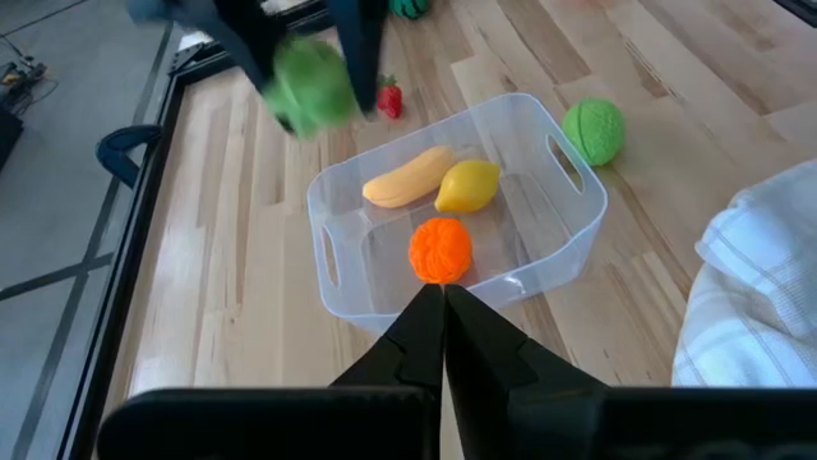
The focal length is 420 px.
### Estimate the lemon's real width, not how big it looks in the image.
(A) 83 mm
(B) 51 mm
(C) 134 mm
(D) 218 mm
B

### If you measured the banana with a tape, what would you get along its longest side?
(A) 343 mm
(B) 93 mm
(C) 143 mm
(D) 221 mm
B

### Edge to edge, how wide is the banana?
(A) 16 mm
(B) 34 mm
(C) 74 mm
B

